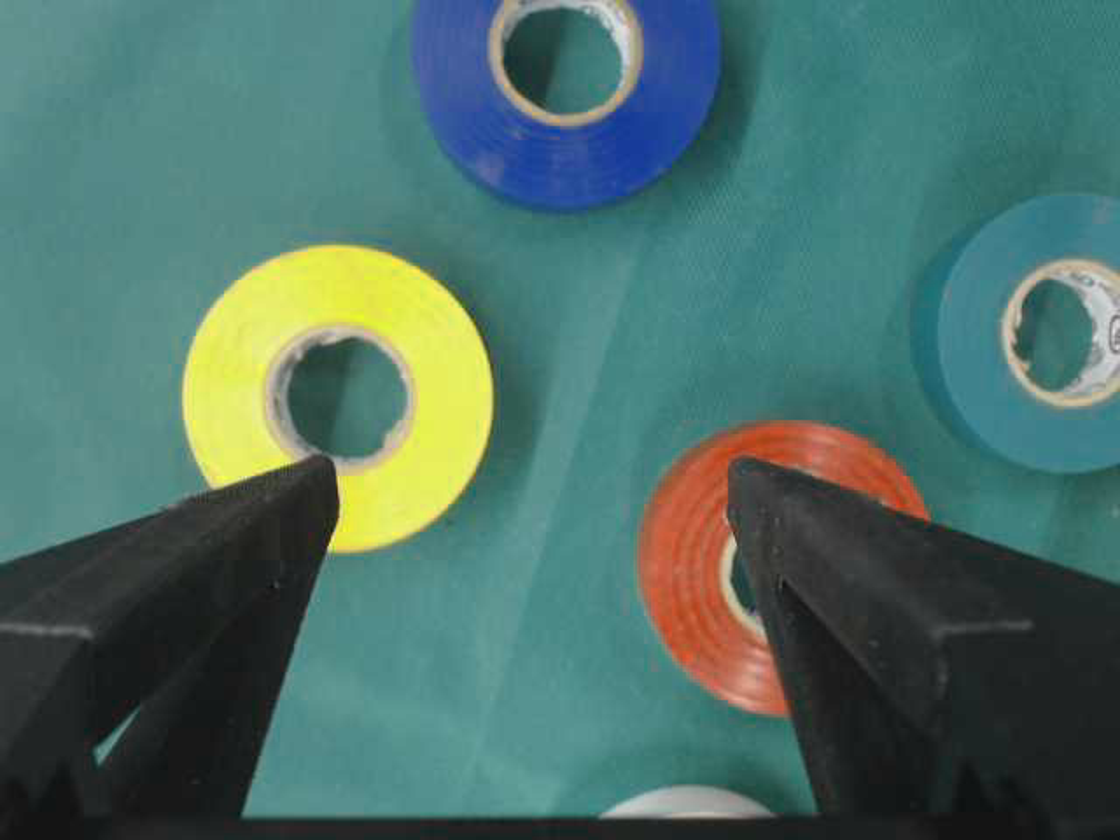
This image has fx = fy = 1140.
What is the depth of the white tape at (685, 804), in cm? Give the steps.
True span ≈ 3.5 cm
Opposite edges: (622, 801), (758, 801)
Apparent span = 758 - 622 = 136 px
Distance from the camera = focal length · true span / apparent span = 1140 · 3.5 / 136 = 29.3 cm
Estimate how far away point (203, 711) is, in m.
0.122
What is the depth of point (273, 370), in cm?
26.5
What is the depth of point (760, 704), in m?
0.278
